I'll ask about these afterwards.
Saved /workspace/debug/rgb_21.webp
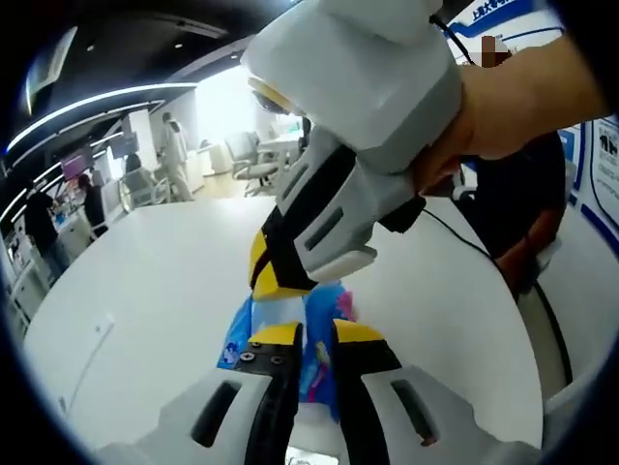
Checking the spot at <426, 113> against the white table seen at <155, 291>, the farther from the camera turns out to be the white table seen at <155, 291>.
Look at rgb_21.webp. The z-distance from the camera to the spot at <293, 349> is 7.7 cm.
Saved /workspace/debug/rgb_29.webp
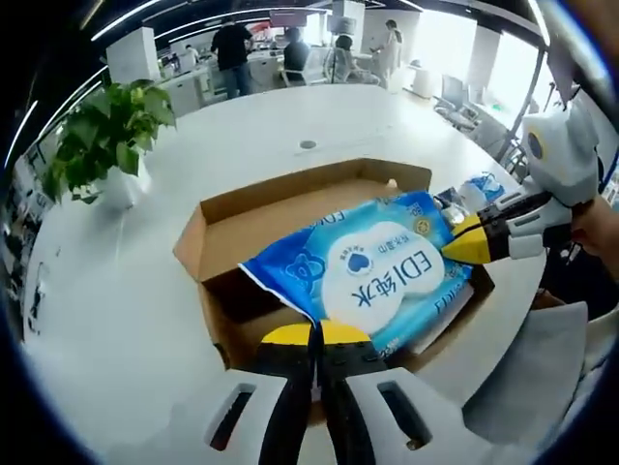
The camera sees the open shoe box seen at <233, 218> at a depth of 29.5 cm.
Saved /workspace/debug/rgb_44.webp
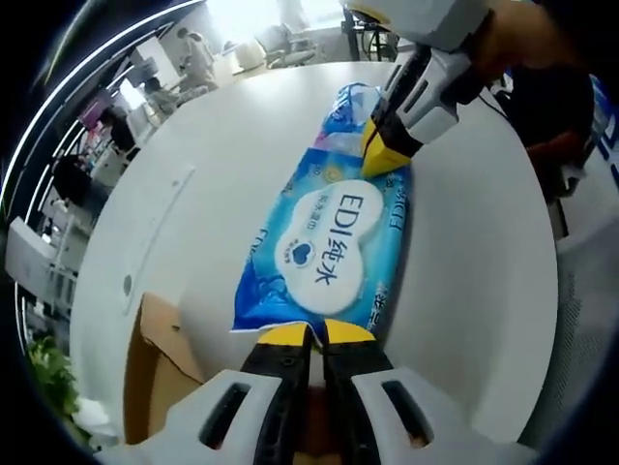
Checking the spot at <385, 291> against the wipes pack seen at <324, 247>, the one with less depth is the spot at <385, 291>.
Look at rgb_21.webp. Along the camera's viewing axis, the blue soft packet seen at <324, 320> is 13.9 cm out.
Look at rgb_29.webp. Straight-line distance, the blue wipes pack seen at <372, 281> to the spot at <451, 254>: 8.2 cm.
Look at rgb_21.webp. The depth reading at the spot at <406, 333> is 16.9 cm.
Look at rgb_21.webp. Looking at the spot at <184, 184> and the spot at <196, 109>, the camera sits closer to the spot at <184, 184>.
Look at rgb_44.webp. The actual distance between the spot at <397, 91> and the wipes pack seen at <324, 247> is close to 13.2 cm.
